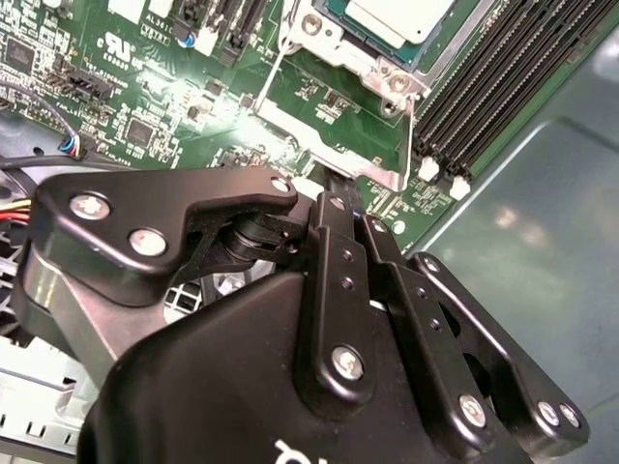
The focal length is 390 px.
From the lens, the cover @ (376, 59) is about 168 millimetres away.
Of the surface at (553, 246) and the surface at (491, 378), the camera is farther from the surface at (553, 246).
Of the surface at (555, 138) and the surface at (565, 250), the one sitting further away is the surface at (555, 138).
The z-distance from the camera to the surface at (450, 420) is 67 millimetres.
